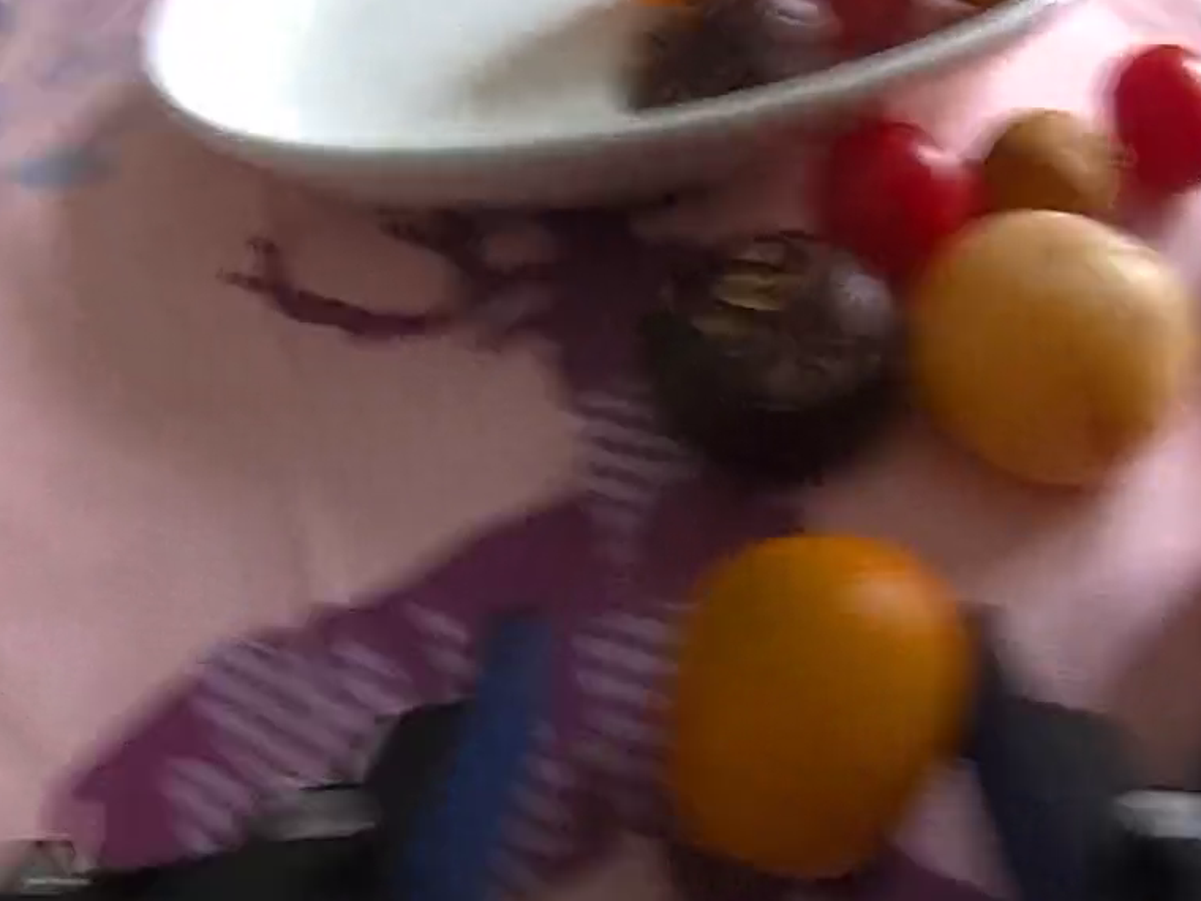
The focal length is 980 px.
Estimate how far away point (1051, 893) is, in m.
0.07
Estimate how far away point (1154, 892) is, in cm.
6.8
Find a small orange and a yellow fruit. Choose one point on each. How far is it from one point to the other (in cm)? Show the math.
Small orange: pixel (817, 699), depth ~ 9.5 cm
Yellow fruit: pixel (1048, 343), depth ~ 12.7 cm
Difference in the image plane ~ 5.0 cm
Depth difference = 12.7 - 9.5 = 3.2 cm
Total distance = sqrt(difference in the image plane**2 + depth difference**2) = sqrt(5.0**2 + 3.2**2) = 5.9 cm
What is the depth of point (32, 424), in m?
0.17
